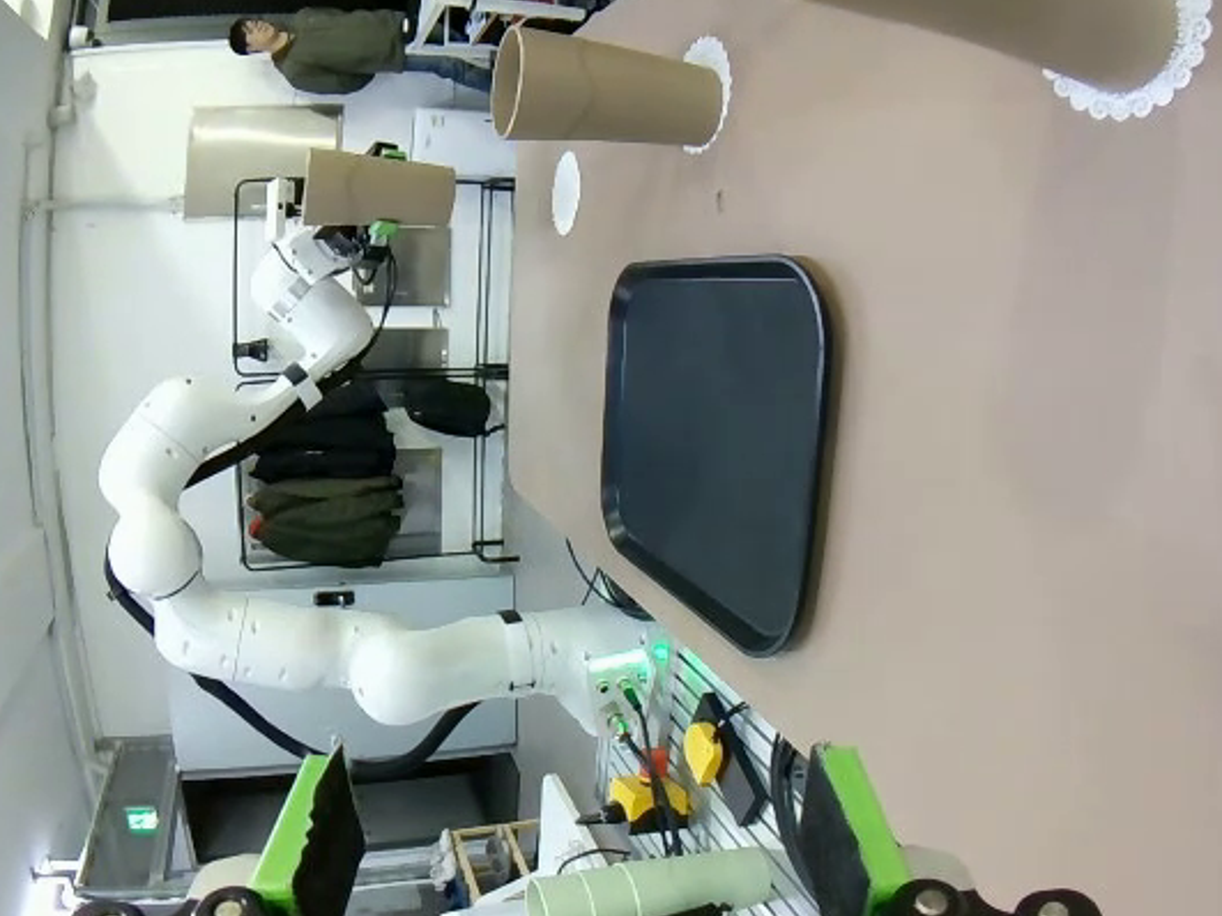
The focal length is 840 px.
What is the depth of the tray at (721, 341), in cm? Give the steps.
Real size ≈ 26.5 cm
Edges: (706, 620), (724, 259)
Apparent size = √((724 − 706)² + (620 − 259)²) = 361 px
Distance = focal length × real size / apparent size = 840 × 26.5 / 361 = 61.7 cm
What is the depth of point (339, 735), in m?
4.38
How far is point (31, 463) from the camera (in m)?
3.54
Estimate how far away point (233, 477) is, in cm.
411.4
